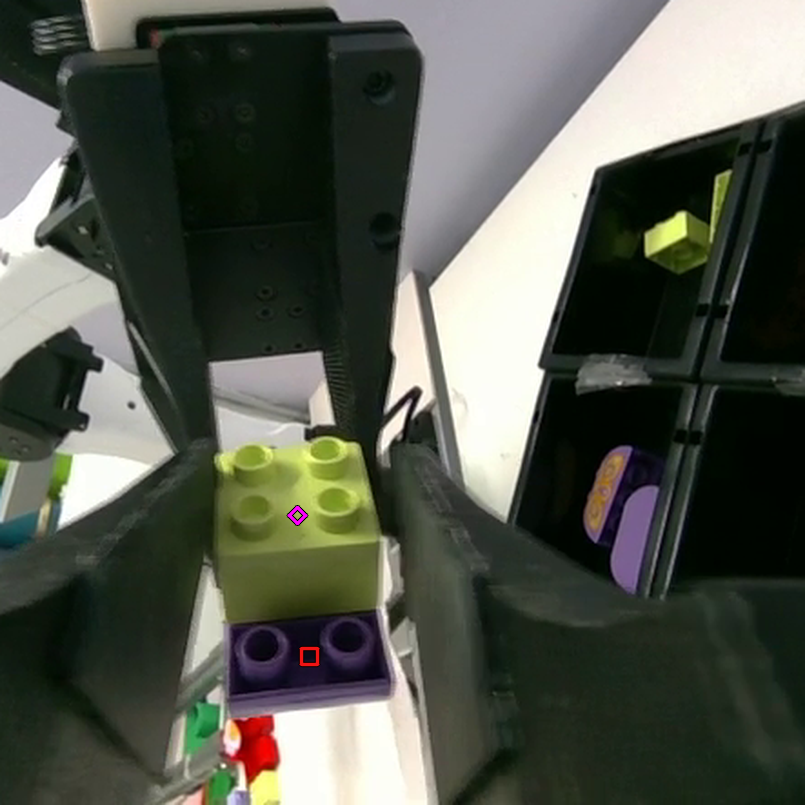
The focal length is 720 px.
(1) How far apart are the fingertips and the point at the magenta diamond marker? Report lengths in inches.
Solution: 0.5
